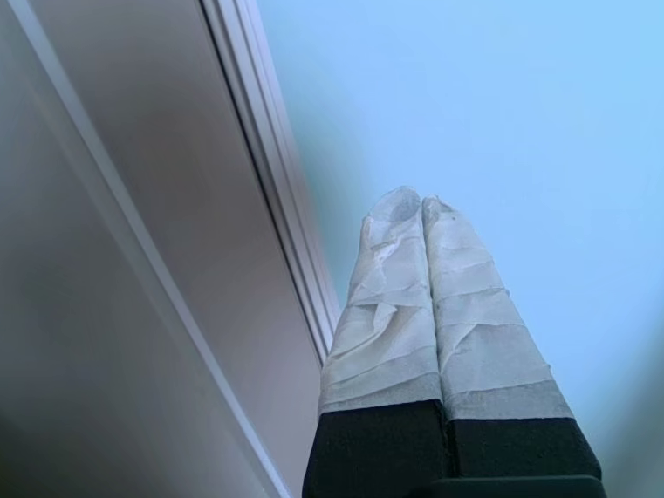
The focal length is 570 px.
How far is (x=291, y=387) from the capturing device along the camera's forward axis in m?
0.34

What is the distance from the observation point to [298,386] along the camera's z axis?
1.135 feet

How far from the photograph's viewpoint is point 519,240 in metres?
0.30

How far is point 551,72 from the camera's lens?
0.25m

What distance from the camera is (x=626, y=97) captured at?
0.26 m

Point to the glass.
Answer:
(544, 88)
